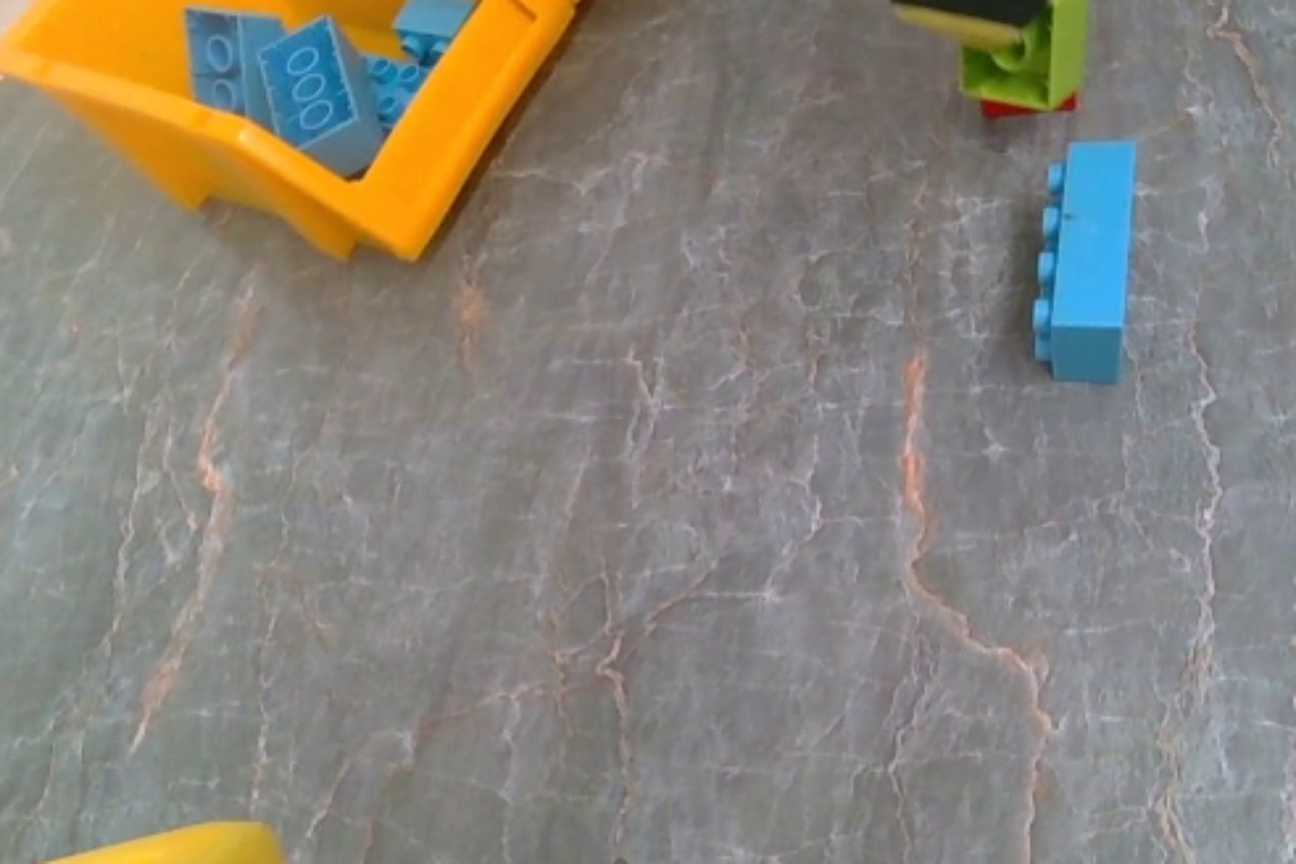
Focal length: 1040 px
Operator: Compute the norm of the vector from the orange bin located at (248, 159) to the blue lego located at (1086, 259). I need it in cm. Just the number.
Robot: 26.9
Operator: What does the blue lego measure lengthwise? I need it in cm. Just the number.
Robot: 7.0
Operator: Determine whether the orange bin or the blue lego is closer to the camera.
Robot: blue lego
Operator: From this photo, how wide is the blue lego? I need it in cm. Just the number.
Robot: 2.6
